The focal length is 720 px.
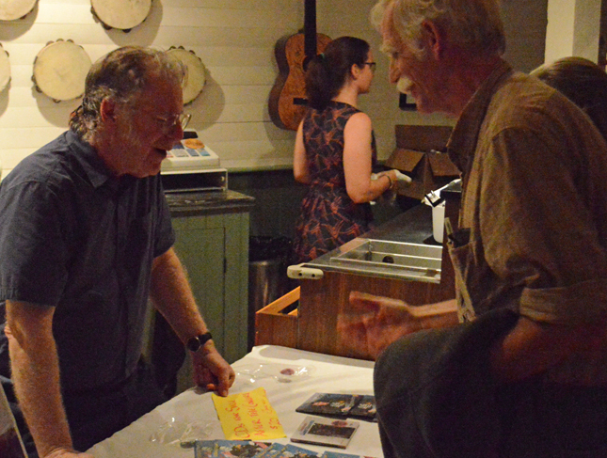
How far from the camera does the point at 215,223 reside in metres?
4.01

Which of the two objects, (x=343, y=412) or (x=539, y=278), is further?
(x=343, y=412)

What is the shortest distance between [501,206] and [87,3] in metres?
4.12

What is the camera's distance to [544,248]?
3.29 feet

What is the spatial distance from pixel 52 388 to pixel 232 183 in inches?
141

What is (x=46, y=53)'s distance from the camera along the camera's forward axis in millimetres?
4398

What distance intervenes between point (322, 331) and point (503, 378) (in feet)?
3.87

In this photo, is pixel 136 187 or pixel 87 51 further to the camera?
pixel 87 51

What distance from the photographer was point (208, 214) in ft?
13.1

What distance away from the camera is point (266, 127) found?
5216 mm

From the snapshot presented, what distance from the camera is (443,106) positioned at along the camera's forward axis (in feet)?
4.23

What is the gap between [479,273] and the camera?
3.67 feet

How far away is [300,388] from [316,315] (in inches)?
13.1

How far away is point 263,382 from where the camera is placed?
2010 mm

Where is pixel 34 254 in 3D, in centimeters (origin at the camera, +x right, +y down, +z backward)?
(-60, 6, -163)

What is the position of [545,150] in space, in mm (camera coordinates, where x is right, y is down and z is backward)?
(342, -110, -1019)

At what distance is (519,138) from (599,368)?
368mm

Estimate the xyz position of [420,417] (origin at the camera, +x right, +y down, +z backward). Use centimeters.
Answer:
(18, 28, -109)

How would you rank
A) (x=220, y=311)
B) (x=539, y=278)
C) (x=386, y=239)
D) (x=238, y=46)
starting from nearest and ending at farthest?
(x=539, y=278), (x=386, y=239), (x=220, y=311), (x=238, y=46)

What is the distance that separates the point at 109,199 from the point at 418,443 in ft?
3.63

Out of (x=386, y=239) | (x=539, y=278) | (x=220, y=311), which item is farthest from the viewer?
(x=220, y=311)

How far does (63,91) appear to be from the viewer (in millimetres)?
4470

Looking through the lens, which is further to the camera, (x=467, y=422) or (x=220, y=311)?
(x=220, y=311)
